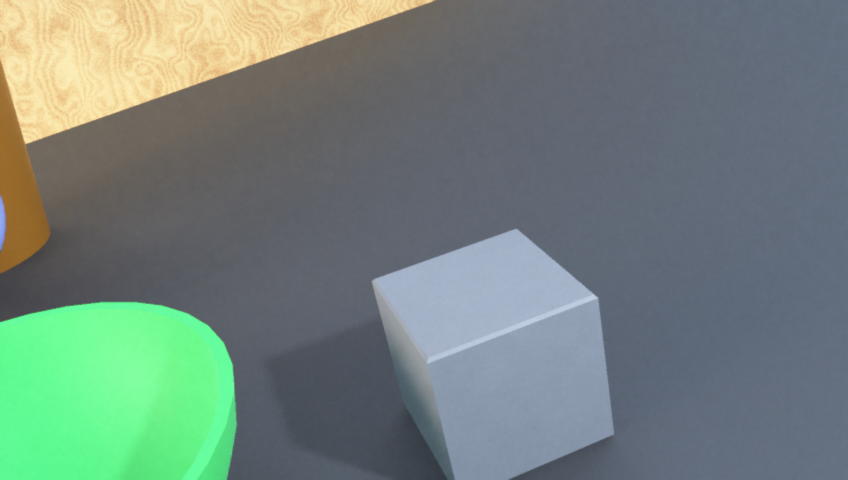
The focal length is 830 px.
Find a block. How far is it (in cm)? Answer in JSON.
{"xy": [497, 357], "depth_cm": 17.2}
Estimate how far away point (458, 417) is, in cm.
17.4
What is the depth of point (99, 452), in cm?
21.2
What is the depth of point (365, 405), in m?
0.221
